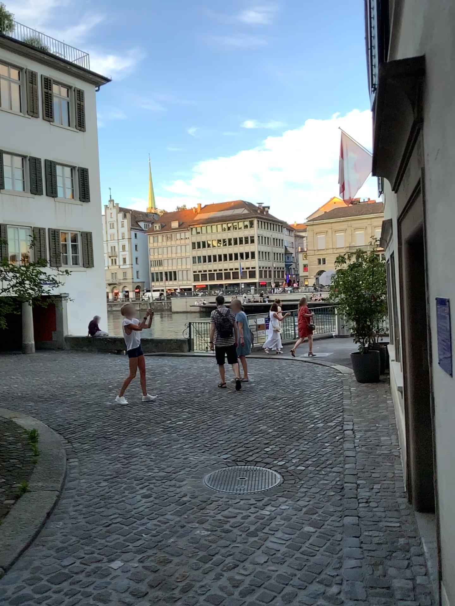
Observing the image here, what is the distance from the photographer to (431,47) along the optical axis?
1775 mm

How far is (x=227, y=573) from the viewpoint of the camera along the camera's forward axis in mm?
2965

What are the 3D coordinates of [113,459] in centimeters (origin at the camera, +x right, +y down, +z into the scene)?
(-111, 160, 498)

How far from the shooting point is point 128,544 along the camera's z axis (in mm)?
3301

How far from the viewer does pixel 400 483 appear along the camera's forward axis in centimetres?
425

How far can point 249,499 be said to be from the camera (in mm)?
4000

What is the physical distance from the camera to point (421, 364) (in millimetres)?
3547

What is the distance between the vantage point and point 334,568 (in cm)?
300

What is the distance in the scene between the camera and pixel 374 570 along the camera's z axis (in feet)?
9.70

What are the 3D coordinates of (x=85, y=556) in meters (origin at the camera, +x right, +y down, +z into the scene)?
(-0.88, 1.62, 3.15)

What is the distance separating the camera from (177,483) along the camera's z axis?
4379 mm

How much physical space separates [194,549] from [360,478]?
1798 millimetres

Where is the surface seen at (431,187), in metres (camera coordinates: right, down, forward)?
(0.83, -0.44, 2.05)

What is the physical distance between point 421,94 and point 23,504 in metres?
3.76
